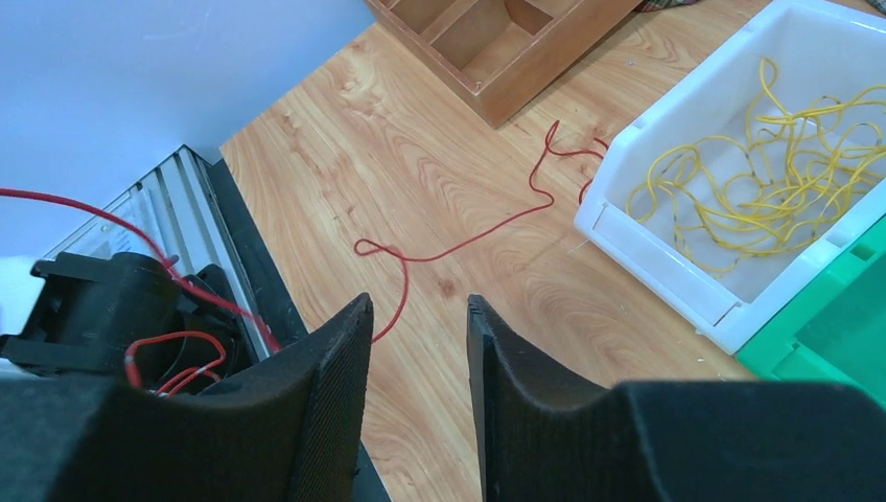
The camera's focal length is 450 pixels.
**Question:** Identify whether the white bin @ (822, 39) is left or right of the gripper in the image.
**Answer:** Easy: right.

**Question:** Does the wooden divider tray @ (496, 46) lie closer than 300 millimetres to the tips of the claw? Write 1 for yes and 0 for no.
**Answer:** 0

